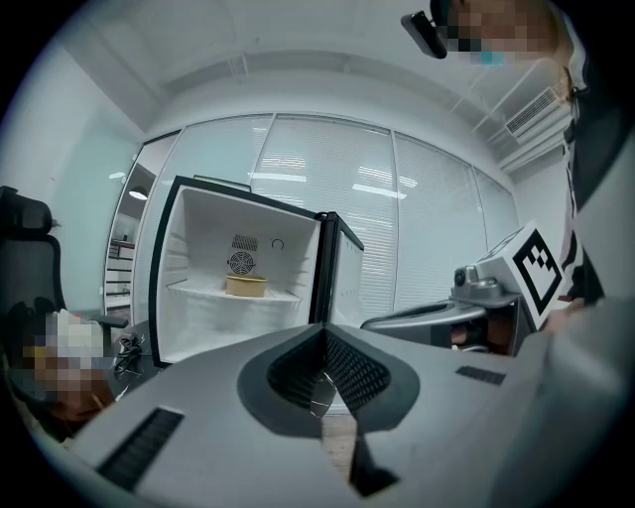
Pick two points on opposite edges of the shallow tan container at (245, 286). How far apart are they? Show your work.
True size: about 10.1 cm
Opposite edges: (226, 284), (265, 287)
Size in pixels = sqrt((265 - 226)^2 + (287 - 284)^2) = 39 px
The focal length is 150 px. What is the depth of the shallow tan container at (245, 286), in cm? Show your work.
Depth = focal length * true size / size in pixels = 150 * 10.1 / 39 = 38.8 cm
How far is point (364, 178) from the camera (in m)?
1.04
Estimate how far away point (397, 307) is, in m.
0.91
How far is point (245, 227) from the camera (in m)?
0.52
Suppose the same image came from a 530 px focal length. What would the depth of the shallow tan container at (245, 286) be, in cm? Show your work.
Depth = focal length * true size / size in pixels = 530 * 10.1 / 39 = 137.3 cm
